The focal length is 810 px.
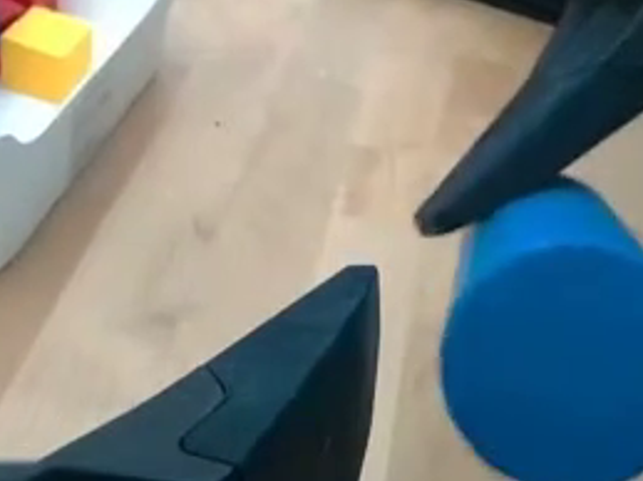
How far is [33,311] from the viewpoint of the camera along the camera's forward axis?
0.339m

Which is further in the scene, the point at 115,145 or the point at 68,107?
the point at 115,145

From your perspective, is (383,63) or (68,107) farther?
(383,63)

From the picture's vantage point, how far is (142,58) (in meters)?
0.403

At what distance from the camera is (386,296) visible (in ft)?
1.211

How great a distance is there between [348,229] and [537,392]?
0.997 feet

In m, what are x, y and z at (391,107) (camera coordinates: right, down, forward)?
(0.041, -0.076, 0.457)

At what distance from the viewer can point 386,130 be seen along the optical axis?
445 mm

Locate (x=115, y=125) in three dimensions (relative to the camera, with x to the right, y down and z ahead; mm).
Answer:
(-98, -57, 411)

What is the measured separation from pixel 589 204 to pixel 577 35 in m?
0.042

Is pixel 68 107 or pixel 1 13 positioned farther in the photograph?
pixel 1 13

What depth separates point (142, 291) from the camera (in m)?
0.352

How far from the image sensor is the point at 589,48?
128 mm

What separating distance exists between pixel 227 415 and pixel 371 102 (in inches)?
15.71

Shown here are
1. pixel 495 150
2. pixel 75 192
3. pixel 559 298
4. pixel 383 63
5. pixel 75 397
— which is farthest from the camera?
pixel 383 63

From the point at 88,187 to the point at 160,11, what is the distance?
0.091 meters

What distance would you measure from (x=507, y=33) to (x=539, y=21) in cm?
3.5

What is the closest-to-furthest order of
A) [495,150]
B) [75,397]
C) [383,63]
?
1. [495,150]
2. [75,397]
3. [383,63]

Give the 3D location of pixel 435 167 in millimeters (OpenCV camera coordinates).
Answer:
(63, -40, 432)

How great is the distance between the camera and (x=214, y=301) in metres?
0.353

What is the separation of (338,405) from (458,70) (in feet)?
1.414

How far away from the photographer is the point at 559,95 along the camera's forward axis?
4.75 inches

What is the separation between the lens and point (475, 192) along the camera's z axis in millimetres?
122
